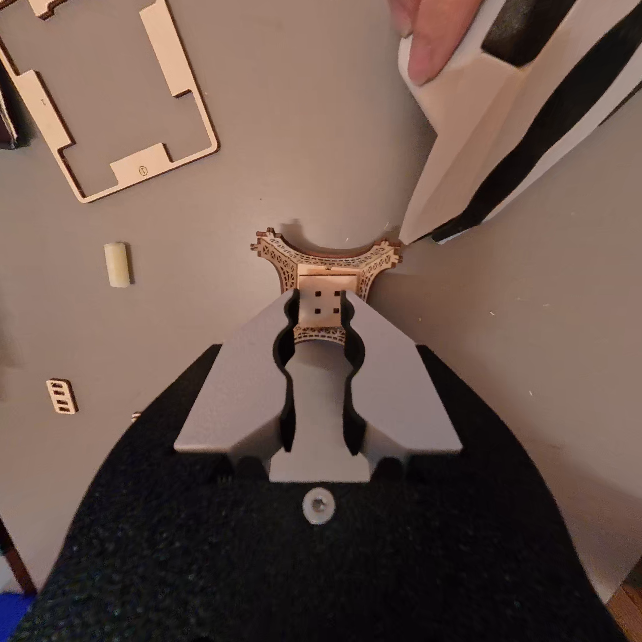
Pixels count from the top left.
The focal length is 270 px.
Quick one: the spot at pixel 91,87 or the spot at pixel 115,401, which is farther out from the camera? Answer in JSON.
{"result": "spot at pixel 115,401"}
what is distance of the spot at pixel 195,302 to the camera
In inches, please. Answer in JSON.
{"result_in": 6.8}
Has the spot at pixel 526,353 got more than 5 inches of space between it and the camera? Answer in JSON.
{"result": true}
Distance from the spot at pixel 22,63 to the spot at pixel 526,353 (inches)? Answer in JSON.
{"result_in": 12.5}
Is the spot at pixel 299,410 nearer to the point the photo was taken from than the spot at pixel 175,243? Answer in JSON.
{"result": false}
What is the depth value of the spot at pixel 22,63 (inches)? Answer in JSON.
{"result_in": 5.3}
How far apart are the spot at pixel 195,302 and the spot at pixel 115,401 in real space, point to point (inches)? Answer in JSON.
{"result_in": 4.4}
